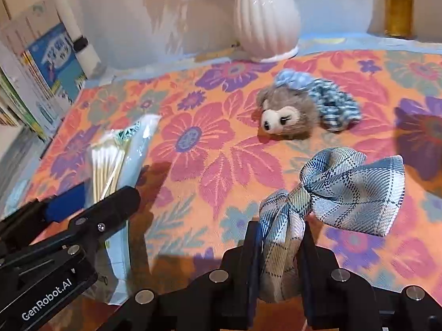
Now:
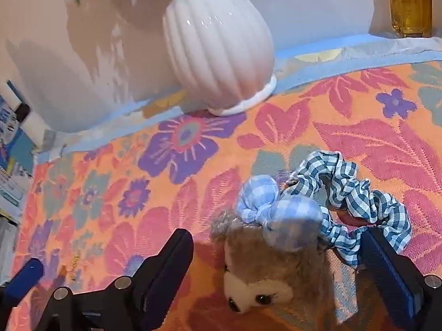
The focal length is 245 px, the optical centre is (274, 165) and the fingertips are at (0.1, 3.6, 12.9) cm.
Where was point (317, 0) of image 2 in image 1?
[333, 4]
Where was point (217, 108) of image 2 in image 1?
[259, 57]
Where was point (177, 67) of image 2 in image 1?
[241, 27]
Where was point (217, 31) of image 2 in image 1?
[272, 10]
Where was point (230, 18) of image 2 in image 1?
[280, 5]
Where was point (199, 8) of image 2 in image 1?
out of view
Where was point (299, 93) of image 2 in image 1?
[312, 56]
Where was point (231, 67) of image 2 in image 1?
[276, 33]
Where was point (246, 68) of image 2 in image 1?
[284, 36]
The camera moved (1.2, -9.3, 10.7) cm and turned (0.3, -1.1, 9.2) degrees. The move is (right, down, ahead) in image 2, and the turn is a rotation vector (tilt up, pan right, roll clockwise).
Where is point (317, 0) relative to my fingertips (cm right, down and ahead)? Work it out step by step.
Same point in image 1: (333, 4)
Lens distortion: too large to triangulate
Depth by eye ≈ 23.4 cm
Right of the camera ≈ 4.9 cm
Down from the camera ≈ -19.3 cm
From the fingertips = (right, down, depth) − fingertips = (4.9, -19.3, 23.4) − (0.1, 3.6, 12.9) = (4.8, -22.9, 10.5) cm
If I closed now, would that point be between the fingertips? no
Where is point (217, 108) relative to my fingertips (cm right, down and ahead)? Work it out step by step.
Same point in image 1: (259, 57)
Lens distortion: too large to triangulate
Depth by eye ≈ 21.0 cm
Right of the camera ≈ -5.1 cm
Down from the camera ≈ -5.2 cm
From the fingertips = (right, down, depth) − fingertips = (-5.1, -5.2, 21.0) − (0.1, 3.6, 12.9) = (-5.2, -8.8, 8.1) cm
If I closed now, would that point be between the fingertips? no
